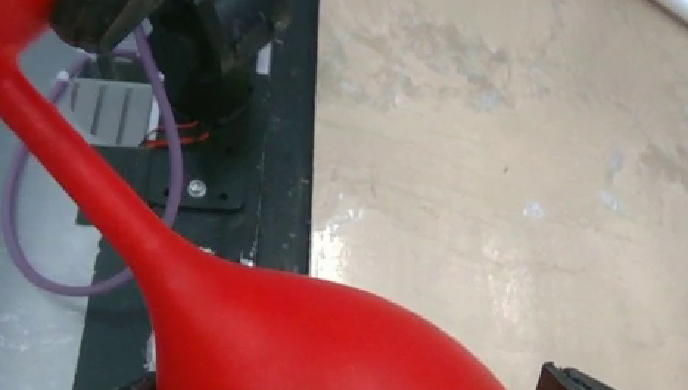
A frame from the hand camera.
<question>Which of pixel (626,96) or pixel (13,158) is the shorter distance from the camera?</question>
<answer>Pixel (13,158).</answer>
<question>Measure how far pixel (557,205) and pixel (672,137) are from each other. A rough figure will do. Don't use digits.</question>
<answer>Fourteen centimetres.</answer>
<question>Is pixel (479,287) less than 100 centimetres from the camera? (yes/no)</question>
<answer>Yes.</answer>
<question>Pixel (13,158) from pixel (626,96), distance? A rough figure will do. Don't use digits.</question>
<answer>Fifty-one centimetres.</answer>
